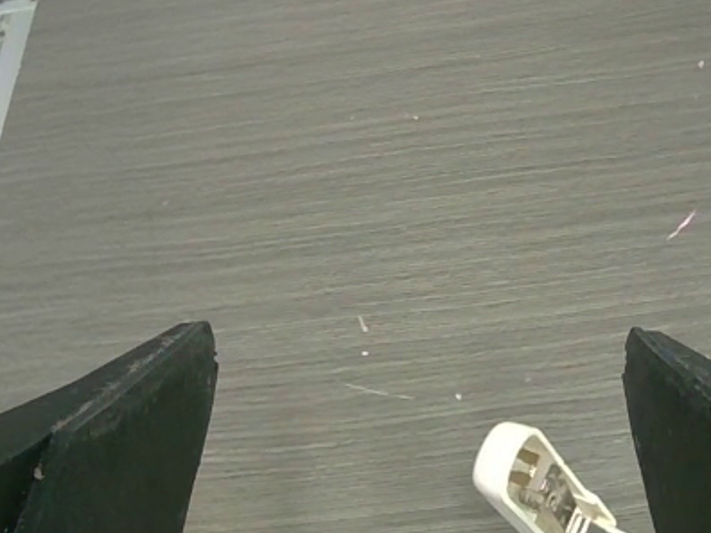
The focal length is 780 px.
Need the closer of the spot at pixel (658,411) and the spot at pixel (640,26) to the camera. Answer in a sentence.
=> Of the two, the spot at pixel (658,411) and the spot at pixel (640,26), the one nearest the camera is the spot at pixel (658,411).
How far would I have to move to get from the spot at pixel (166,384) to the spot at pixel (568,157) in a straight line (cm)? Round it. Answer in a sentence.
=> The Euclidean distance from the spot at pixel (166,384) to the spot at pixel (568,157) measures 37 centimeters.
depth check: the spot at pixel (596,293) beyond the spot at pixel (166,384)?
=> Yes
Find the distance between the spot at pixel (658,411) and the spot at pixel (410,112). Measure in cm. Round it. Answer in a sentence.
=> The direct distance between the spot at pixel (658,411) and the spot at pixel (410,112) works out to 39 centimeters.
